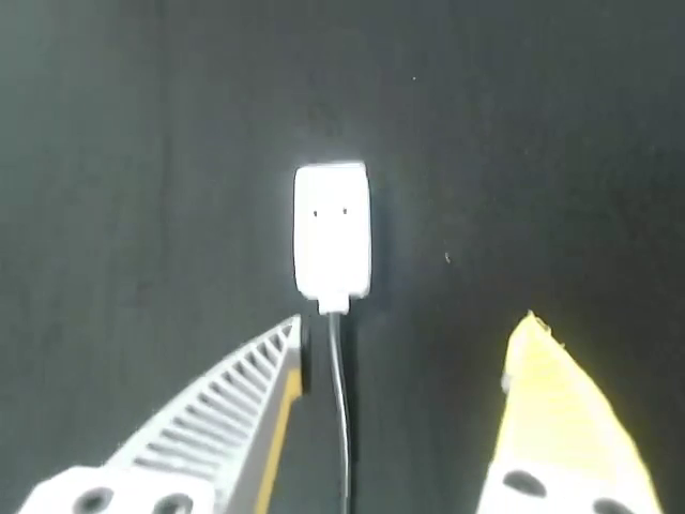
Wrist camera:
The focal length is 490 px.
> Would you say point (128, 332) is behind point (510, 474), depth-wise, from the camera's view? (yes/no)
yes
> How far away from the viewer does point (504, 275) sit, in inches? Roughly is fine.
Roughly 8 inches from the viewpoint.
> How far is the white outlet socket at (331, 227) from where the picture was taken, in inches? Roughly is fine.
The depth is 7 inches.
> If I'm looking through this camera, how far away is point (672, 231), in inches? Roughly is fine.
Close to 7 inches.
> What's the camera's distance to point (323, 421), in inches? Roughly is fine.
I'd estimate 7 inches.
